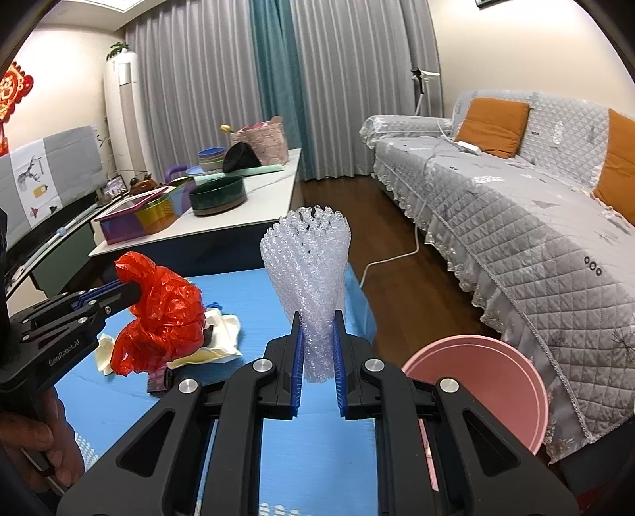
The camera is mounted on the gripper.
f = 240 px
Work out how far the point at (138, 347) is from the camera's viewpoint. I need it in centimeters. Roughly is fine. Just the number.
16
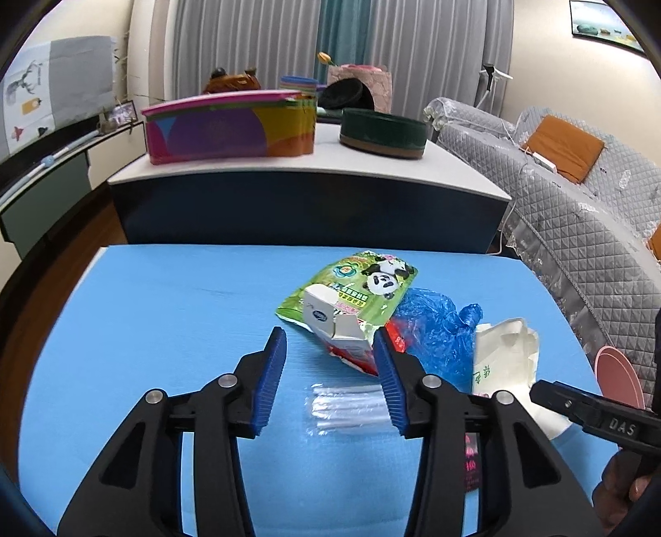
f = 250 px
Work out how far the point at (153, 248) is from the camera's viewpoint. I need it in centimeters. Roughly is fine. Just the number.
29
